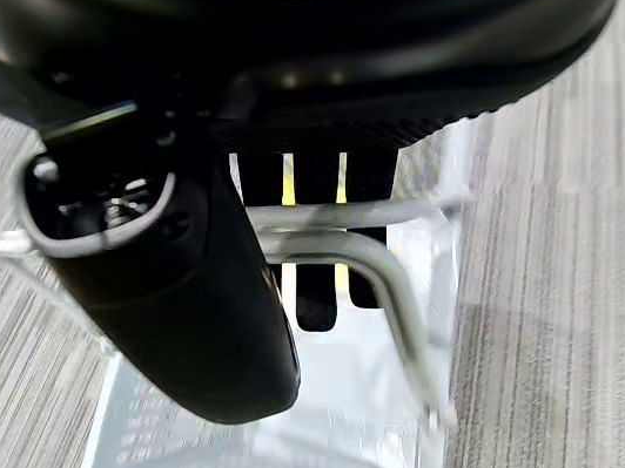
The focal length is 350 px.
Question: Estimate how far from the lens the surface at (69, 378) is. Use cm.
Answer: Depth: 81.0 cm.

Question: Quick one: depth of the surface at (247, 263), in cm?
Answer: 6.6 cm or so.

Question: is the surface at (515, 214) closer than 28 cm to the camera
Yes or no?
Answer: No

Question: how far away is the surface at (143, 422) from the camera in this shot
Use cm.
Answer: About 29.5 cm.

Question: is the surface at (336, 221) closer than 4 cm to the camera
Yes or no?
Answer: No

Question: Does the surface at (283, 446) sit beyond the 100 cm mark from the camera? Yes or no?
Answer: No

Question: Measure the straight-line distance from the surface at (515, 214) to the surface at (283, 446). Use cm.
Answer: They're about 56.0 cm apart.

